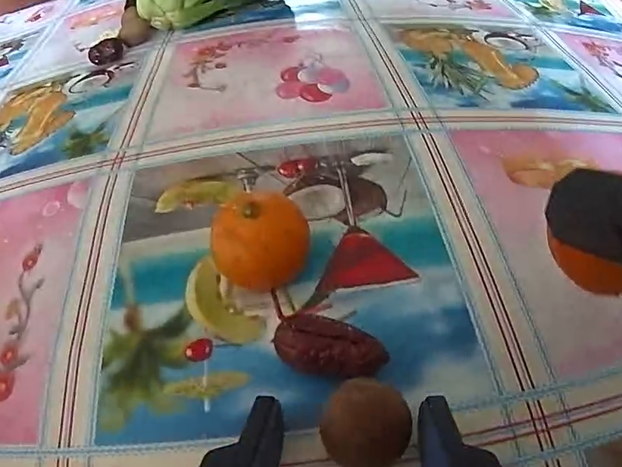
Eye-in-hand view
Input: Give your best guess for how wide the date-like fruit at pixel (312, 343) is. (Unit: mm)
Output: Roughly 15 mm.
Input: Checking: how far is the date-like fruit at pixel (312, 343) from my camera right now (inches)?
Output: Roughly 4.9 in.
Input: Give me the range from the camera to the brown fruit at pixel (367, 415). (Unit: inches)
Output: Roughly 4.2 in.
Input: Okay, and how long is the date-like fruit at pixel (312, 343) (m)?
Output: Roughly 0.031 m.
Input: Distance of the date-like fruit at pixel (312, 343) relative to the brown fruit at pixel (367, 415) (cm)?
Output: Roughly 2.7 cm.
